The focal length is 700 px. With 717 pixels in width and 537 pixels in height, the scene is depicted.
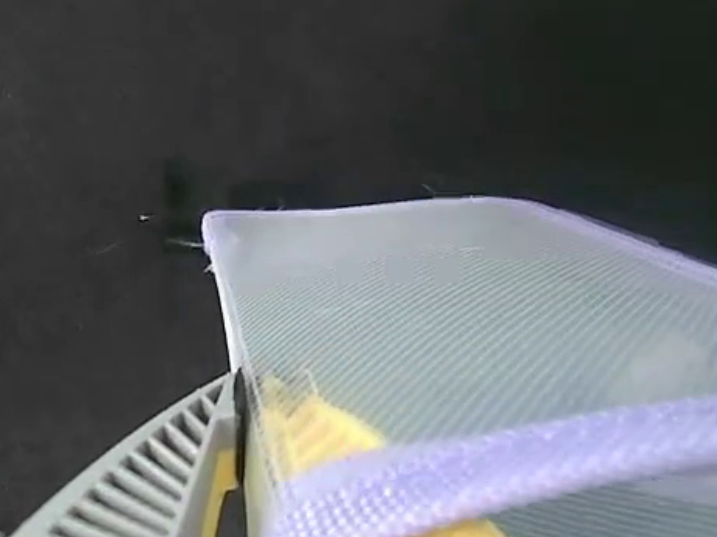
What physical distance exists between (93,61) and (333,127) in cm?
11.1

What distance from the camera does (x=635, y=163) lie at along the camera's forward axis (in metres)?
0.30

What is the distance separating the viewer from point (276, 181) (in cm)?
30.6

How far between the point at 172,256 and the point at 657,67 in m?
0.22

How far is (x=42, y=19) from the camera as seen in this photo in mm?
311

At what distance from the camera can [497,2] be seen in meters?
0.31

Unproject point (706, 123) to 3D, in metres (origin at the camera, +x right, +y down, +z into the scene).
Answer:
(0.147, -0.061, 0.303)

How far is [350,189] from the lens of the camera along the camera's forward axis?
30.5 cm

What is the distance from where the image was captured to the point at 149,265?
0.30 metres

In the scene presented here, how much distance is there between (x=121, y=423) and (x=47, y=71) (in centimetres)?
15.9

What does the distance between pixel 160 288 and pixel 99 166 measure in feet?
0.20

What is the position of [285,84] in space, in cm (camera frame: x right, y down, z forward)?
(-3.2, -8.1, 30.7)

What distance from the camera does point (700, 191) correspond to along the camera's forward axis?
30.1cm

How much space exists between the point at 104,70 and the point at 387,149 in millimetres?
130

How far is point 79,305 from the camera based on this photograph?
30.3 cm

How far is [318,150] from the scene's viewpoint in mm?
306

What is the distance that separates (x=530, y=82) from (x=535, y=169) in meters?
0.04

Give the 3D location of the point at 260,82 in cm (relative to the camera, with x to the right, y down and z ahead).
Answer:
(-4.3, -8.1, 30.8)
